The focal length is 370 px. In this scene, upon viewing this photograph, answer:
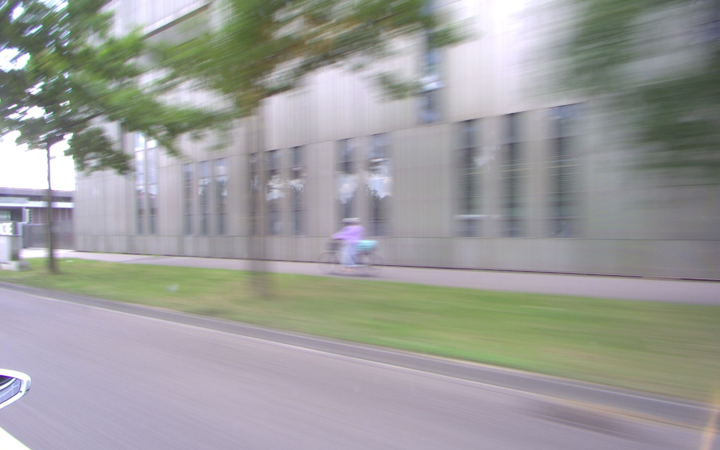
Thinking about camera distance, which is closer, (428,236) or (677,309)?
(677,309)

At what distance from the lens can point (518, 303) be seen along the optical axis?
738 cm

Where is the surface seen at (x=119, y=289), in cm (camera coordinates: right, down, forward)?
(-598, 153, 920)

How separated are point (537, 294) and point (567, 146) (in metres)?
5.05

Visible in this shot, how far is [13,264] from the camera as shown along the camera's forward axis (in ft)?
46.9

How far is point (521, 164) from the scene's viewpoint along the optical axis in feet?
37.5

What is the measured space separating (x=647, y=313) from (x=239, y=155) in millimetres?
16283

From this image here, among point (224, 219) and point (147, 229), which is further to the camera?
point (147, 229)

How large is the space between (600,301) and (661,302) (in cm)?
101

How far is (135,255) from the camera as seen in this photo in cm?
2079

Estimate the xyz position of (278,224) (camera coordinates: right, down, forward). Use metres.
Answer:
(-3.58, -0.02, 16.47)

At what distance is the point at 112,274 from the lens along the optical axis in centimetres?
1250

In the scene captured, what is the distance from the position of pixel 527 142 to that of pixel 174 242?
716 inches

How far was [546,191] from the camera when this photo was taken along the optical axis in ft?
35.9

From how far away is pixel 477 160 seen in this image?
39.6ft

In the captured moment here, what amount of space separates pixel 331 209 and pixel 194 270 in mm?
5483

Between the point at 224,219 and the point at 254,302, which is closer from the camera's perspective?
the point at 254,302

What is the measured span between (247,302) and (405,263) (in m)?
7.33

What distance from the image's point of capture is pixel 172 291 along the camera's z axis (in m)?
8.65

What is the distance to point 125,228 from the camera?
23.1 metres

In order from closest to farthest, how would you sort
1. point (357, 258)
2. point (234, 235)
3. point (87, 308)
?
point (87, 308) → point (357, 258) → point (234, 235)

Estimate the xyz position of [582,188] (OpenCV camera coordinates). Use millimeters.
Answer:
(6217, -975, 10430)

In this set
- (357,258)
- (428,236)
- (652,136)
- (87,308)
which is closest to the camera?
(652,136)
